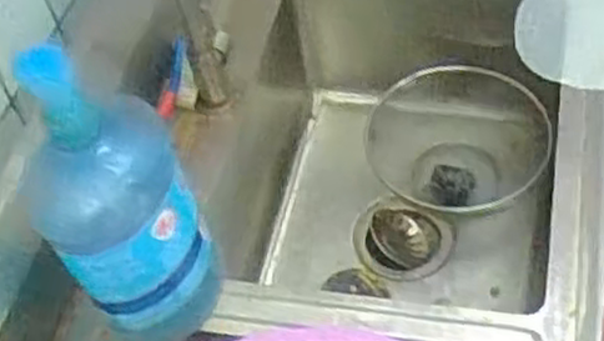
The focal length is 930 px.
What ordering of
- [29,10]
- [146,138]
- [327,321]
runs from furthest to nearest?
[29,10], [327,321], [146,138]

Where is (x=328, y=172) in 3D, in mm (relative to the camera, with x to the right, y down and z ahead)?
(33, 3, 1119)

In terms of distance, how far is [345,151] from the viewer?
1134 millimetres

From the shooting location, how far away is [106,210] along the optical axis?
642 millimetres

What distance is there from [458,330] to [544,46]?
337 millimetres

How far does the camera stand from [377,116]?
3.788ft

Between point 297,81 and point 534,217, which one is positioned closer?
point 534,217

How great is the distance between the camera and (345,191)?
3.655 feet

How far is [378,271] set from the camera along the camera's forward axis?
40.83 inches

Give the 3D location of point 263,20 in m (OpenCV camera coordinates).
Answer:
(-0.047, -0.186, 1.162)

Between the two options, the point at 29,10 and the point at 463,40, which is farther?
the point at 463,40

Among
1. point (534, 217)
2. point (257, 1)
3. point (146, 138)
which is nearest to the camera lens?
point (146, 138)

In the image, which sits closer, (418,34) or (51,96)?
(51,96)

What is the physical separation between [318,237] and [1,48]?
16.49 inches

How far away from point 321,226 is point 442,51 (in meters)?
0.268

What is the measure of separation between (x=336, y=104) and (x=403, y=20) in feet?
0.479

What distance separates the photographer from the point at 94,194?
638 mm

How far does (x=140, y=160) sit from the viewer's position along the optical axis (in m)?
0.663

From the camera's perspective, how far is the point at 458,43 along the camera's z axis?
3.696 feet

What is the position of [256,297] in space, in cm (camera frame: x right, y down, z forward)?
(-3.8, 10.7, 79.4)

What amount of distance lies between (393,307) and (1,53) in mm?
411

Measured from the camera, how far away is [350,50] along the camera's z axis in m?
1.184

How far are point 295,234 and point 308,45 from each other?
0.255 m
